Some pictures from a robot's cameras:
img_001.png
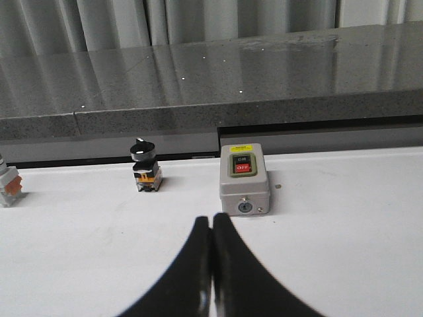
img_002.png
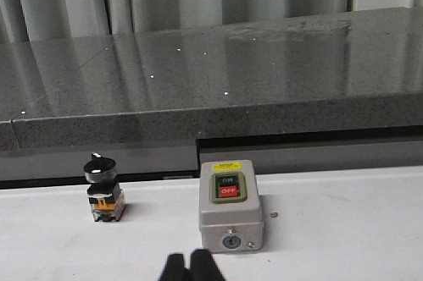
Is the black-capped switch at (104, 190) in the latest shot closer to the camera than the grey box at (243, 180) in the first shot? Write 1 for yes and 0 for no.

0

